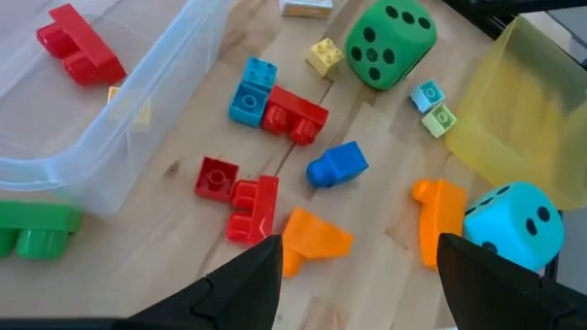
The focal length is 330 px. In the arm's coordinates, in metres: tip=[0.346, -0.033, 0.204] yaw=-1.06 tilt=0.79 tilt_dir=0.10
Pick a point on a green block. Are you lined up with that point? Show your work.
Green block: at (30, 227)
Spot straight below the gripper: (255, 290)
Gap right in the image ≈ -0.163 m
Gap up in the image ≈ 0.036 m
Image right, in the arm's axes = (cos(yaw), sin(yaw)) = (cos(-1.06), sin(-1.06)) = (0.489, -0.872)
Image up, in the arm's axes = (-sin(yaw), cos(yaw)) = (0.872, 0.489)
Move = gap right * image right + gap up * image up = -0.163 * (0.489, -0.872) + 0.036 * (0.872, 0.489) = (-0.048, 0.160) m
Goal = tip + move = (0.346, -0.033) + (-0.048, 0.160) = (0.298, 0.127) m
Length of the move = sqrt((-0.048)^2 + 0.160^2) = 0.167 m
Lined up (within 0.02 m)? 0.167 >= 0.02, so no
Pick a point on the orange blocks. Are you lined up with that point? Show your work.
Orange blocks: at (313, 239)
Spot straight below the gripper: (255, 290)
Gap right in the image ≈ 0.044 m
Gap up in the image ≈ 0.043 m
Image right, in the arm's axes = (cos(yaw), sin(yaw)) = (cos(-1.06), sin(-1.06)) = (0.489, -0.872)
Image up, in the arm's axes = (-sin(yaw), cos(yaw)) = (0.872, 0.489)
Move = gap right * image right + gap up * image up = 0.044 * (0.489, -0.872) + 0.043 * (0.872, 0.489) = (0.059, -0.017) m
Goal = tip + move = (0.346, -0.033) + (0.059, -0.017) = (0.405, -0.050) m
Length of the move = sqrt(0.059^2 + (-0.017)^2) = 0.061 m
Lined up (within 0.02 m)? 0.061 >= 0.02, so no
